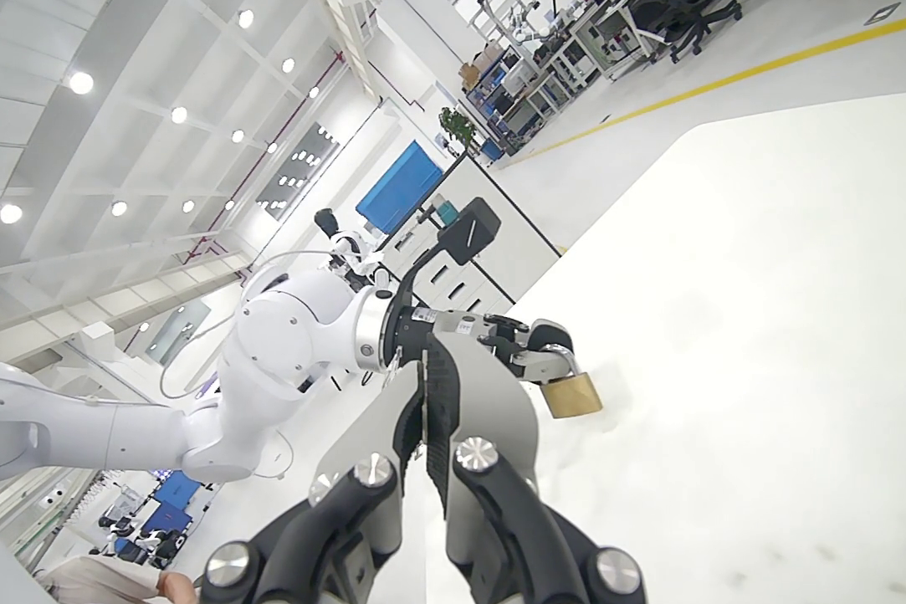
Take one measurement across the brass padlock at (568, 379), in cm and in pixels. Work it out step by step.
Actual span ≈ 3.7 cm
Opposite edges: (542, 390), (586, 372)
Apparent span = √((586 − 542)² + (390 − 372)²) = 48 px
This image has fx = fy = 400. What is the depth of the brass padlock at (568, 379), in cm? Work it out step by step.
Distance from the camera = focal length × actual span ÷ apparent span = 400 × 3.7 ÷ 48 = 30.8 cm
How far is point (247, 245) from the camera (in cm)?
581.4
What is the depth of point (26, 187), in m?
3.084
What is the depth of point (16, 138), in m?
2.715
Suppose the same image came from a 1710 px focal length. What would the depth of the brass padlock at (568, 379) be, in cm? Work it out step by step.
Distance from the camera = focal length × actual span ÷ apparent span = 1710 × 3.7 ÷ 48 = 131.8 cm
